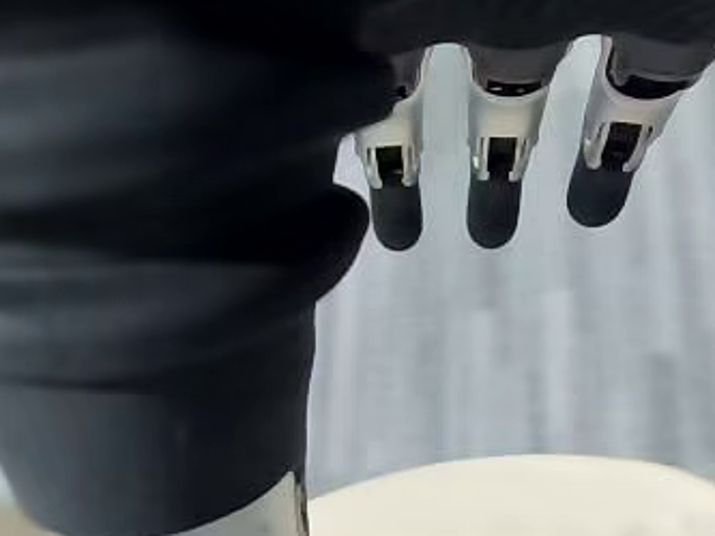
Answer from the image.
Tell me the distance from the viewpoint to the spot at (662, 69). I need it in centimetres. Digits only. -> 12.3
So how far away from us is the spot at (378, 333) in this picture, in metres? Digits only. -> 0.902
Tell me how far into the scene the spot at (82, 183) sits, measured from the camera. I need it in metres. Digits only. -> 0.050
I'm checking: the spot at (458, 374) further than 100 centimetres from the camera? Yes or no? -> no
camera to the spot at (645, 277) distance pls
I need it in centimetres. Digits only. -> 68.1
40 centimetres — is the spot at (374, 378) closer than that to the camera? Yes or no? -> no
